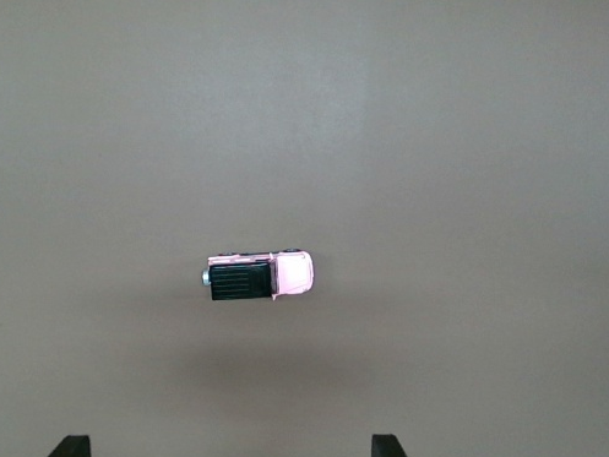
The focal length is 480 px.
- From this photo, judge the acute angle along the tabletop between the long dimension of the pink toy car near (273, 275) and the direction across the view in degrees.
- 1 degree
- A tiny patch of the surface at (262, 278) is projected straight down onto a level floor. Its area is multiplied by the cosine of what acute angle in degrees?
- 8 degrees
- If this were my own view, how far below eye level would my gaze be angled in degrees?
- 83 degrees
